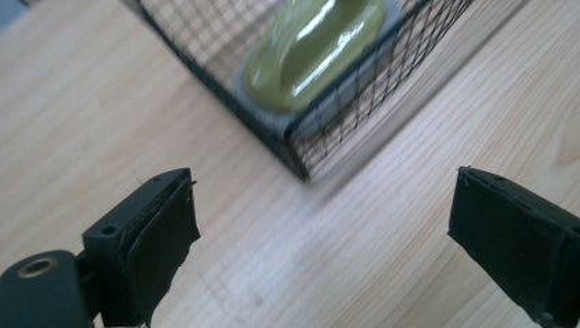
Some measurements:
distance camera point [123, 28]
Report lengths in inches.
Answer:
11.4 in or so.
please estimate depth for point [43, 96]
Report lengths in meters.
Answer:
Somewhere near 0.283 m.
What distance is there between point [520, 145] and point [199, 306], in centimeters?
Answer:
Just about 22.6 cm.
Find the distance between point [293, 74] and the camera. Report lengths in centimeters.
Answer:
Approximately 18.5 cm.
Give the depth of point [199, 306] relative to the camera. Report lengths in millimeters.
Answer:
Approximately 191 mm.
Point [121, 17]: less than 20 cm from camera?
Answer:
nope
